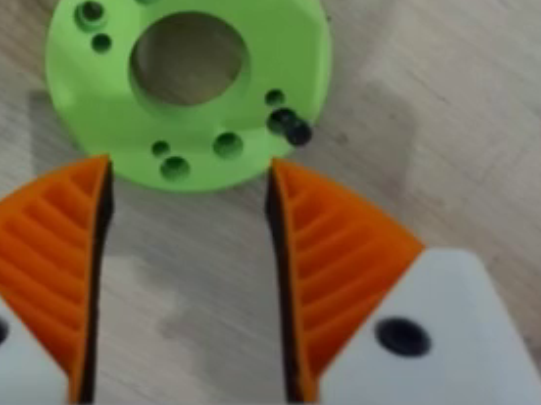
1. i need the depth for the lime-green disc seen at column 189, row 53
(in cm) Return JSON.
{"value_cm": 23.7}
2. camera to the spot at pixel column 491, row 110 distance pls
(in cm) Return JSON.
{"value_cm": 26.6}
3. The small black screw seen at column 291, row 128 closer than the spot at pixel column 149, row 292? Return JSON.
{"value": true}
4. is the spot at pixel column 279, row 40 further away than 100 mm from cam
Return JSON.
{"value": true}
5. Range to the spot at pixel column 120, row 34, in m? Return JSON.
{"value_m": 0.213}
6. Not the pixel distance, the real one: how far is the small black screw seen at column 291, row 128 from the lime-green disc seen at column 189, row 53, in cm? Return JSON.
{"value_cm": 4.3}
